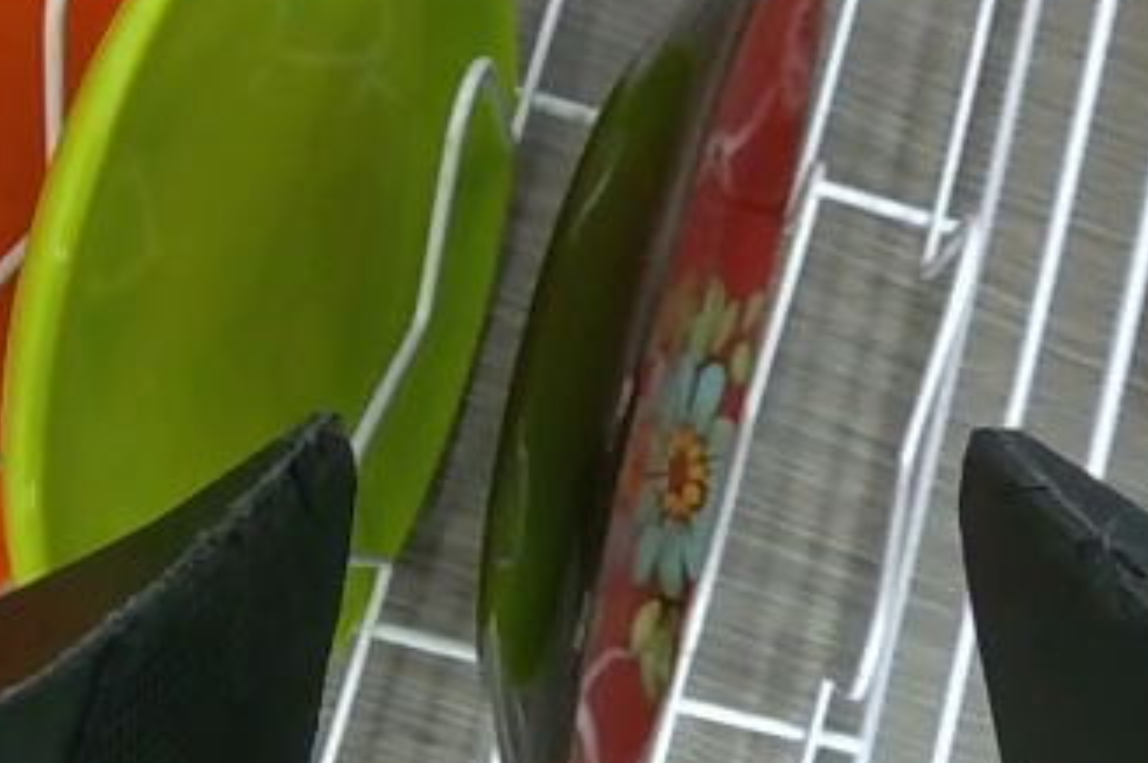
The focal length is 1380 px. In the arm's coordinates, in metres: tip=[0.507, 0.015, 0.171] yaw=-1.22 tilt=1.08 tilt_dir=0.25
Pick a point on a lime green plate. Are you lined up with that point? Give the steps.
Lime green plate: pixel (225, 246)
Where the gripper would land, going straight down: (645, 468)
Gap right in the picture ≈ -0.052 m
Gap up in the picture ≈ 0.031 m
Picture right, in the arm's axes = (cos(yaw), sin(yaw)) = (cos(-1.22), sin(-1.22)) = (0.344, -0.939)
Picture up, in the arm's axes = (-sin(yaw), cos(yaw)) = (0.939, 0.344)
Move = gap right × picture right + gap up × picture up = -0.052 × (0.344, -0.939) + 0.031 × (0.939, 0.344) = (0.011, 0.059) m
New position = tip + move = (0.507, 0.015) + (0.011, 0.059) = (0.518, 0.074) m
Length of the move = √(0.011² + 0.059²) = 0.060 m
Lined up (within 0.02 m)? 0.060 ≥ 0.02, so no
